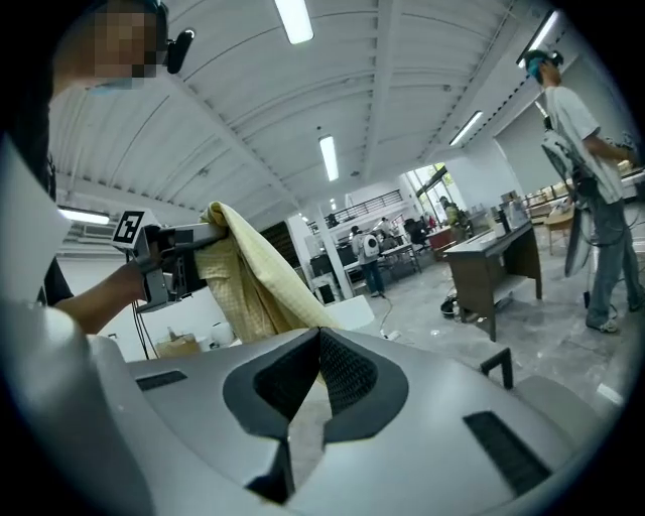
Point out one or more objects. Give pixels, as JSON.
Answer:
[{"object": "cloth", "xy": [252, 286]}]

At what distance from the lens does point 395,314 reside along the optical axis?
1.969 meters

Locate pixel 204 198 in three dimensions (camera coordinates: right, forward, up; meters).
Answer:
(-2.168, 2.282, 1.047)

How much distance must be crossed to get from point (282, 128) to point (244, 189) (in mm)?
1445

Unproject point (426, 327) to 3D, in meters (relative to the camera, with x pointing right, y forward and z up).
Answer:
(1.136, 1.381, -0.785)

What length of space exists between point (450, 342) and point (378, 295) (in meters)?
2.033

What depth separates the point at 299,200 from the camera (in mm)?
3902

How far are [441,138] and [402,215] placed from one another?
2.655 metres

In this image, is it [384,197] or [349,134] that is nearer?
[349,134]

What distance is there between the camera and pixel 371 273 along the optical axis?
3.112m

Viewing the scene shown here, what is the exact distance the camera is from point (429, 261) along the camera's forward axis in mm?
3600

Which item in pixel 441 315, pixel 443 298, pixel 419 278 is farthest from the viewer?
pixel 419 278

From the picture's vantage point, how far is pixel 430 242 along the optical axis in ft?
11.087

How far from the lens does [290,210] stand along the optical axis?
158.81 inches

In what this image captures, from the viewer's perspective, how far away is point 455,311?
117.9 centimetres

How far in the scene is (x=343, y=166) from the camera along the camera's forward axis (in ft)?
10.017

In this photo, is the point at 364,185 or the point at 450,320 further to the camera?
the point at 364,185

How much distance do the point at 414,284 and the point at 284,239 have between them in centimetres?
361.3
